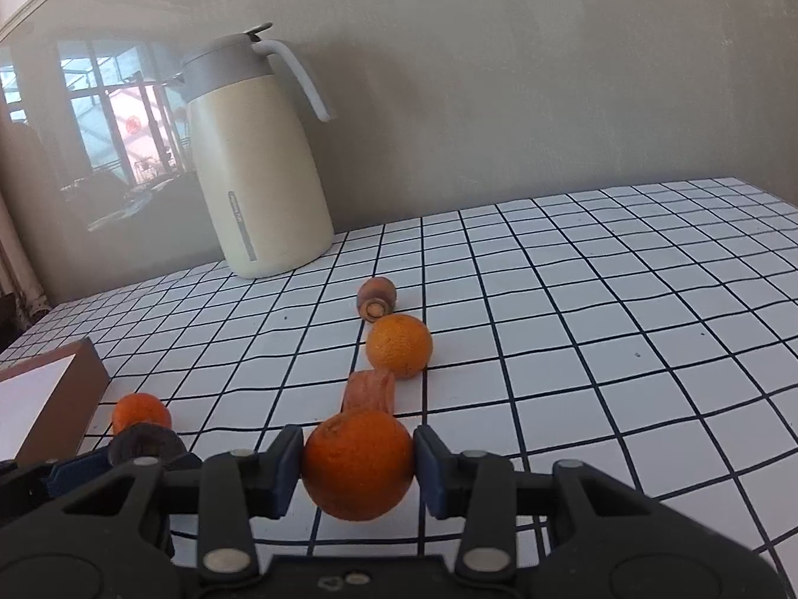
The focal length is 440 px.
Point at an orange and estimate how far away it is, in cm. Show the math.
Pixel: (357, 456)
Edges: (357, 409), (357, 521)
Apparent size = 521 − 409 = 112 px
Physical size ≈ 3.3 cm
Depth = focal length × physical size ÷ apparent size = 440 × 3.3 ÷ 112 = 13.0 cm
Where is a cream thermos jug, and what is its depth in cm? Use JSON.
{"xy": [252, 156], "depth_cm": 42.1}
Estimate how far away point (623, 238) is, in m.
0.351
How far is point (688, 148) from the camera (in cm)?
44.6
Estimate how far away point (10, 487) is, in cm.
13.9
